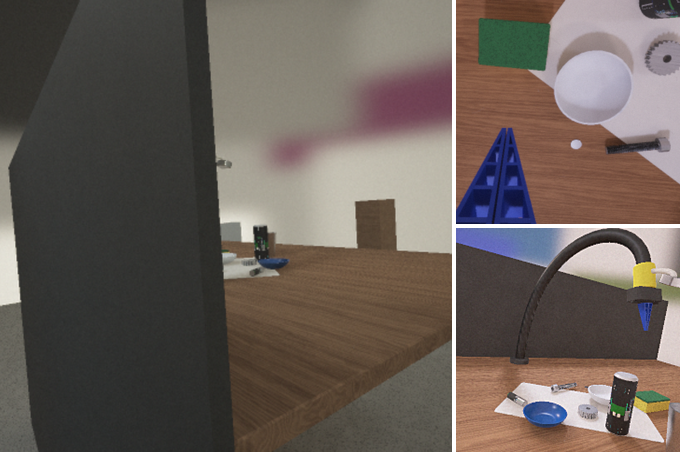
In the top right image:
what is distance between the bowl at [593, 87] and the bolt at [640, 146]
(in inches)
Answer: 5.2 in or so.
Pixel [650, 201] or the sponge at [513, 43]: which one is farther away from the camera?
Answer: It's pixel [650, 201].
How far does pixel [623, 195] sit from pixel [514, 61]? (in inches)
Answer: 13.5 in or so.
